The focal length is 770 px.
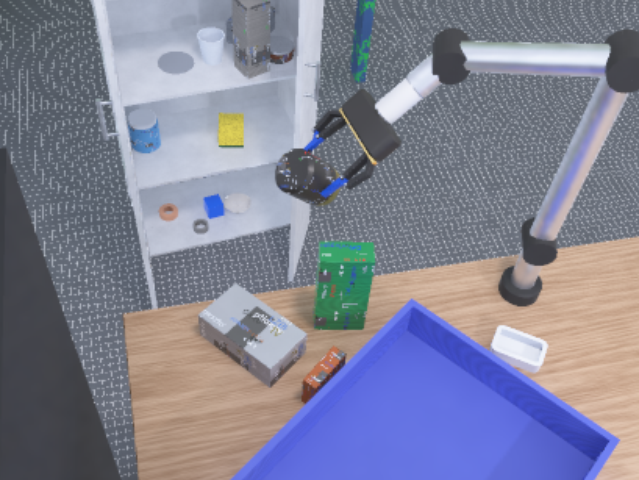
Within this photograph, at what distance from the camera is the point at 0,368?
0.820 meters

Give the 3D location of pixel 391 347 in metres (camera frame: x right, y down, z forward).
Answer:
(0.126, 0.188, 1.321)

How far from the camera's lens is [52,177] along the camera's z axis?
256.3 cm

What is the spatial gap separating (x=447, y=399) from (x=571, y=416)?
0.199 m

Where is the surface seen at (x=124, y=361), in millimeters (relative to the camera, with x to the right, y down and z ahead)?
(-535, 336, 2114)

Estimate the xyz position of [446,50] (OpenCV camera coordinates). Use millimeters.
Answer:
(188, -279, 1143)

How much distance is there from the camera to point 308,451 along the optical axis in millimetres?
1185

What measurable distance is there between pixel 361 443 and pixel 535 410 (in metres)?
0.291

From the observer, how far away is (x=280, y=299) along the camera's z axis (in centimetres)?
138.1

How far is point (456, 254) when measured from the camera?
244.4 cm

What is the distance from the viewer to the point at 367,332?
134.4 centimetres

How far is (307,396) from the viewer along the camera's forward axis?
122.1 centimetres

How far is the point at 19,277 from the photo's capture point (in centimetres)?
99.1

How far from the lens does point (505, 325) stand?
4.404 ft
